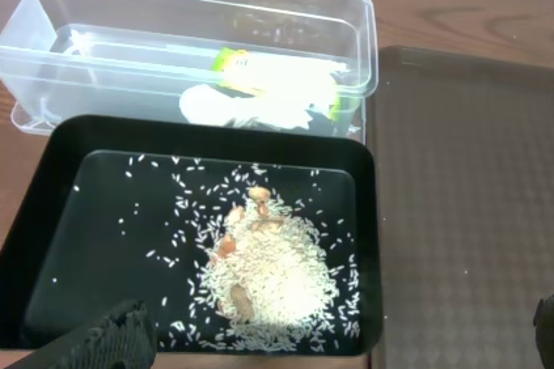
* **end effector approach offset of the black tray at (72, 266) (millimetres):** 193
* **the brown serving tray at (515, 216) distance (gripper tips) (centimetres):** 38
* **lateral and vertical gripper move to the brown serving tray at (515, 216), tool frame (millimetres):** right: 174 and down: 158
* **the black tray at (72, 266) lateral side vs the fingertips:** left
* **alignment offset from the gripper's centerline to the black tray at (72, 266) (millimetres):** left: 212 and down: 142
